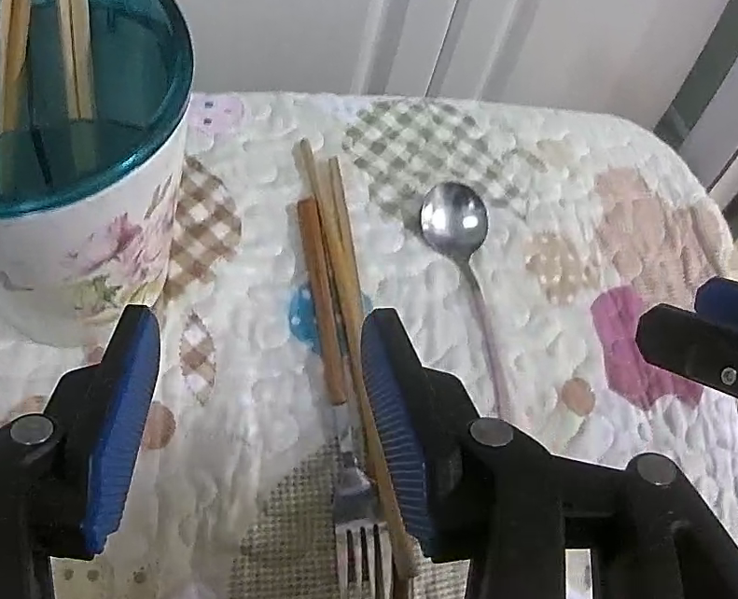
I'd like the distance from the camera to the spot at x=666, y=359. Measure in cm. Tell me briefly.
The spot at x=666, y=359 is at a depth of 16.0 centimetres.
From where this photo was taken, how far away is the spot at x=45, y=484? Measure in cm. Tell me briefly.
Looking through the camera, the spot at x=45, y=484 is about 6.8 centimetres away.
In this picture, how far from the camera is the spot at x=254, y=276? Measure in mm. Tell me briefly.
The distance from the camera to the spot at x=254, y=276 is 274 millimetres.
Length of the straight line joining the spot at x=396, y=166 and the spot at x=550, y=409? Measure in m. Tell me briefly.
The spot at x=396, y=166 and the spot at x=550, y=409 are 0.163 metres apart.
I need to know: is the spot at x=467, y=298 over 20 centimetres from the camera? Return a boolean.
true
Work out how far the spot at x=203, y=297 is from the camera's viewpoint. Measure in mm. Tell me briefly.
Relative to the camera, the spot at x=203, y=297 sits at a depth of 261 millimetres.
